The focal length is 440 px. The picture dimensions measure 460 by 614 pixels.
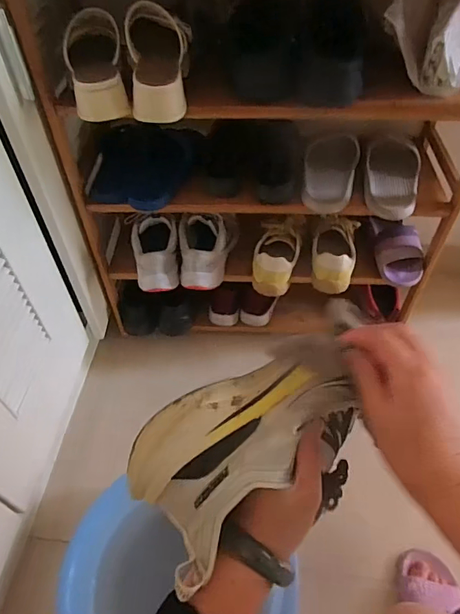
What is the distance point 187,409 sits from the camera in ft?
1.085

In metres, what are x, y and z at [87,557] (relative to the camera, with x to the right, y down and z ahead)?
(-0.237, 0.417, 0.747)

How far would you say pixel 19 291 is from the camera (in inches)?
27.58

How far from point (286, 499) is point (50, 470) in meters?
0.748

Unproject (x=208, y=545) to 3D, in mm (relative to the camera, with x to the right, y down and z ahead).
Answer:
(-15, 164, 307)

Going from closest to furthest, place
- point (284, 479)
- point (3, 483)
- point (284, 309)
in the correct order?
point (284, 479) → point (3, 483) → point (284, 309)

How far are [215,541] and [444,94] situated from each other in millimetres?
690

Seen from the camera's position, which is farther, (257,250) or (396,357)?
(257,250)

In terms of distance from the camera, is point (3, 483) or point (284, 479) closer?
point (284, 479)

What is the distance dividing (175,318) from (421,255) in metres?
0.562

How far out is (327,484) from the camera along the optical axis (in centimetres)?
35.6

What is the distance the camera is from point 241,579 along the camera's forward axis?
12.31 inches

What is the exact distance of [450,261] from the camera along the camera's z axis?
1210 millimetres

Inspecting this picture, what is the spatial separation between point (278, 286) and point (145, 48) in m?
0.463

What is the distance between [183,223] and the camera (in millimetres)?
889

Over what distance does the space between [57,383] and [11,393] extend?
0.550 ft

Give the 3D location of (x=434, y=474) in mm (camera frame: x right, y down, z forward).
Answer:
(139, 113, 300)

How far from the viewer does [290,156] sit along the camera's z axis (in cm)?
81.7

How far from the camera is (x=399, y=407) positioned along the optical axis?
12.54 inches

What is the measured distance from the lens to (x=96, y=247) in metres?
0.897

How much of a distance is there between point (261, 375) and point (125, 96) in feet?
1.534

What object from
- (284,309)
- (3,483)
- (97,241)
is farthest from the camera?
(284,309)

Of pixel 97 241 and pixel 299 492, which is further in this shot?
pixel 97 241
